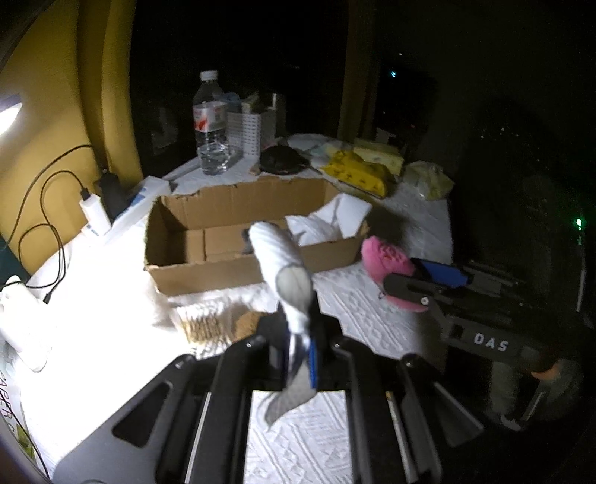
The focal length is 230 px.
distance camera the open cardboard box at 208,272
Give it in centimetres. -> 22.4 cm.
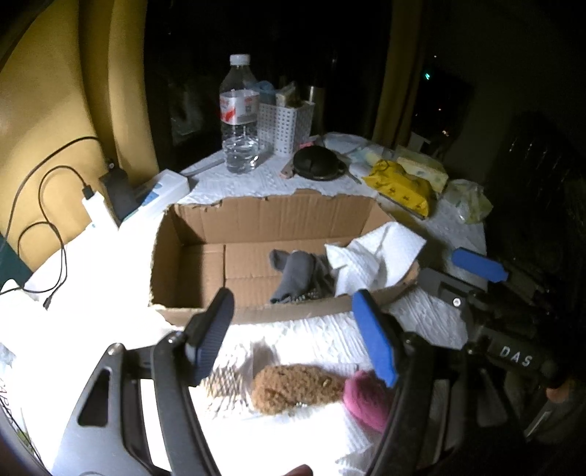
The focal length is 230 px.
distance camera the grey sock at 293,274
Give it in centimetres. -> 19.2 cm.
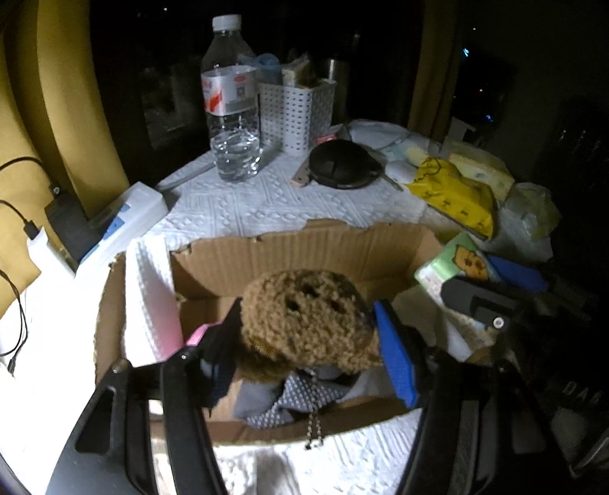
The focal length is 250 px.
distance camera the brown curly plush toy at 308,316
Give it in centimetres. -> 9.9 cm.
